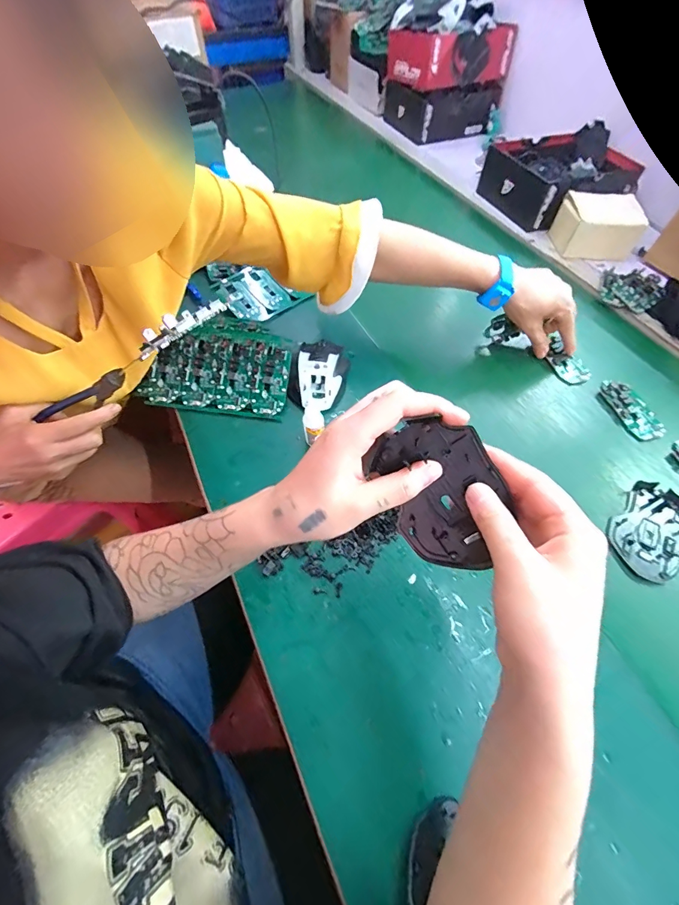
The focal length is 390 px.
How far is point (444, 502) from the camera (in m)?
0.254
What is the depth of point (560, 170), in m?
0.756
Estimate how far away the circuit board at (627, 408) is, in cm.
52.2
